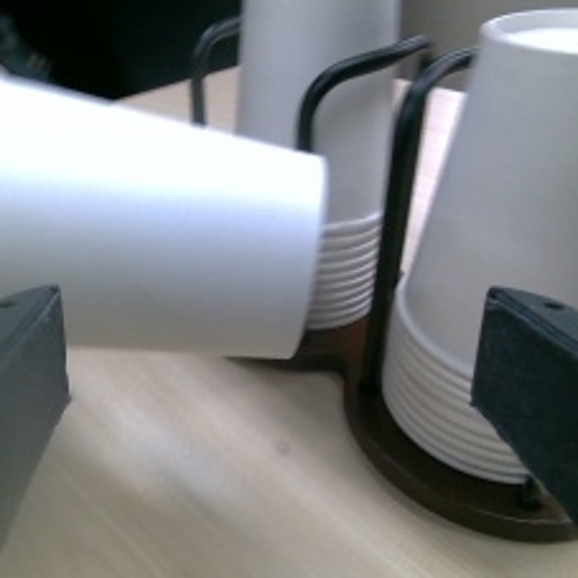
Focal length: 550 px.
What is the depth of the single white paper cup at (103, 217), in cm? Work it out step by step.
Physical size ≈ 6.1 cm
Edge pixels: (97, 345), (110, 106)
Apparent size = √((110 - 97)² + (345 - 106)²) = 239 px
Distance = focal length × physical size / apparent size = 550 × 6.1 / 239 = 14.0 cm
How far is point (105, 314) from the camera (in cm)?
13.7
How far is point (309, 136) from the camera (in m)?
0.184
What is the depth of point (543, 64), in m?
0.125
